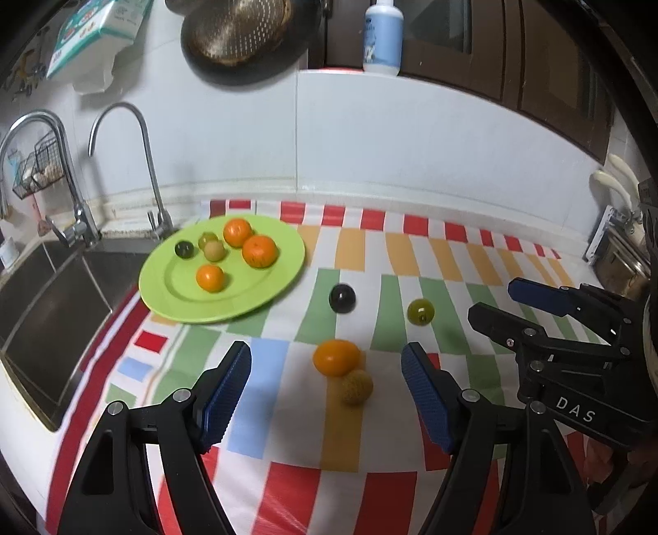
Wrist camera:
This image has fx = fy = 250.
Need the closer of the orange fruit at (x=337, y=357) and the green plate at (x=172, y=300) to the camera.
the orange fruit

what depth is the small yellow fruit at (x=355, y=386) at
17 centimeters

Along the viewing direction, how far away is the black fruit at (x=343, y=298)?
24 centimeters

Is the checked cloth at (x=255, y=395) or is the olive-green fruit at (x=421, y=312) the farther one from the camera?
the olive-green fruit

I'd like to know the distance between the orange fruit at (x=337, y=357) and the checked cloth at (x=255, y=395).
7 centimeters

